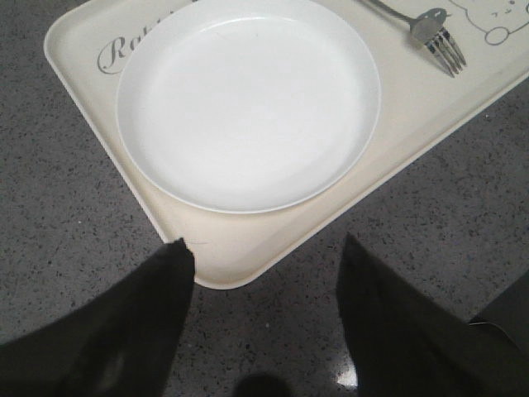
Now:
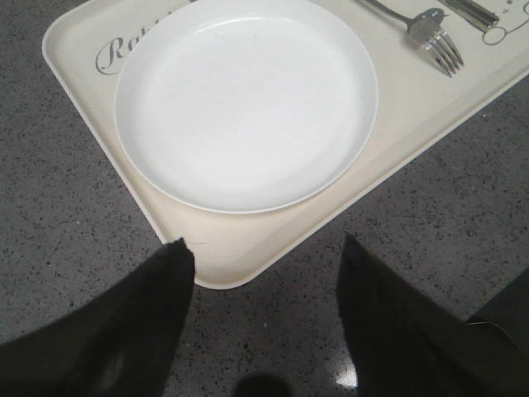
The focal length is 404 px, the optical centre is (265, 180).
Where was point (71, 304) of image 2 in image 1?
[73, 304]
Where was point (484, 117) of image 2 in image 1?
[487, 117]
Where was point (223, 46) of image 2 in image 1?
[225, 46]
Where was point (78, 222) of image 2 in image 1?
[79, 221]
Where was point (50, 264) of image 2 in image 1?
[52, 263]
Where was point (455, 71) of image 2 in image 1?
[458, 71]
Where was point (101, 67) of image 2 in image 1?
[102, 66]
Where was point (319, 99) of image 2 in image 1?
[321, 99]
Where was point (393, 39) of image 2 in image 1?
[396, 39]
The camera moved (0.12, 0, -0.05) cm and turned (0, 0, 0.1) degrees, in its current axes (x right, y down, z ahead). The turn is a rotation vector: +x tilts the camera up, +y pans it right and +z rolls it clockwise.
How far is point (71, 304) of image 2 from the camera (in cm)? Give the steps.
In image 1: (73, 304)
Lens distortion: small
With the camera's turn undone = (73, 304) rotated by (0, 0, -0.1) degrees = (73, 304)
Disparity in x = 73 - 71 = 2 px, too small to triangulate
Depth by eye ≈ 25.3 cm
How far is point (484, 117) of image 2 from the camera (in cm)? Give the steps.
In image 1: (487, 117)
Lens distortion: small
With the camera's turn undone = (487, 117) rotated by (0, 0, -0.1) degrees = (487, 117)
Disparity in x = 487 - 484 = 3 px, too small to triangulate
Depth by eye ≈ 28.9 cm
